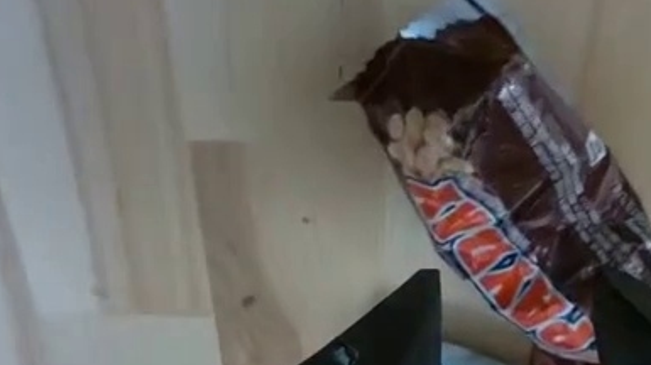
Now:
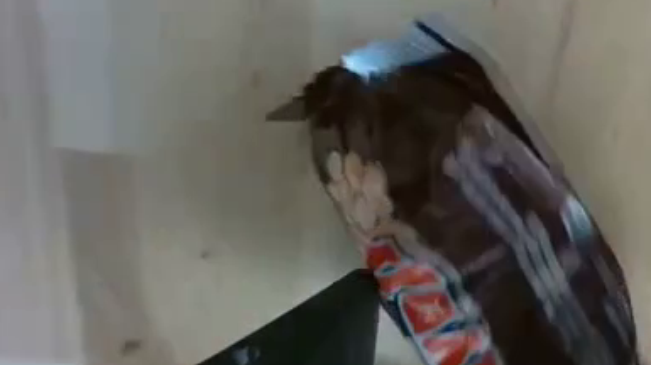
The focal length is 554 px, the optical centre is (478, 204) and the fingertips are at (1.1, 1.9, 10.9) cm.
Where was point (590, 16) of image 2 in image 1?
out of view
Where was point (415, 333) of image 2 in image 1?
[472, 275]
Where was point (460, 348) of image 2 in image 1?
[513, 280]
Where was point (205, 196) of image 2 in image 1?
[301, 169]
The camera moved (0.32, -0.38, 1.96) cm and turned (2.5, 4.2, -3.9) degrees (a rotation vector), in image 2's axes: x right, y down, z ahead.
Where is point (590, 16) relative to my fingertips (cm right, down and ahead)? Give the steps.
Match in image 1: out of view, so can't triangulate
Depth by eye ~ 9.8 cm
Right of the camera = (x - centre x) * depth / focal length = (590 - 478) * 9.8 / 554 = 2.0 cm
Down from the camera = (y - centre y) * depth / focal length = (16 - 204) * 9.8 / 554 = -3.3 cm
From the fingertips = (right, down, depth) - fingertips = (2.0, -3.3, 9.8) - (1.1, 1.9, 10.9) = (0.9, -5.2, -1.1) cm
Between the fingers? no
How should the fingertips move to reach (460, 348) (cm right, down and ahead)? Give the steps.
Match in image 1: (513, 280)
Lens distortion: small
Corrected for the turn = (513, 280) rotated by (-2.5, -4.2, 3.9) degrees = (466, 305)
Shift in y = 305 - 348 = -43 px
Pixels from centre = 305 - 204 = 101 px
Depth = (focal length * move down - pixels from centre * move ahead) / shift = (554 * (-0.38) - 101 * 1.96) / (-43) = (-210.52 - 197.96) / (-43) = -408.48 / (-43) = 9.5 cm
Right of the camera = (x - centre x) * depth / focal length = (460 - 478) * 9.5 / 554 = -0.3 cm
Down from the camera = (y - centre y) * depth / focal length = (348 - 204) * 9.5 / 554 = 2.5 cm
From the fingertips = (right, down, depth) - fingertips = (-0.3, 2.5, 9.5) - (1.1, 1.9, 10.9) = (-1.4, 0.6, -1.4) cm
Between the fingers? yes
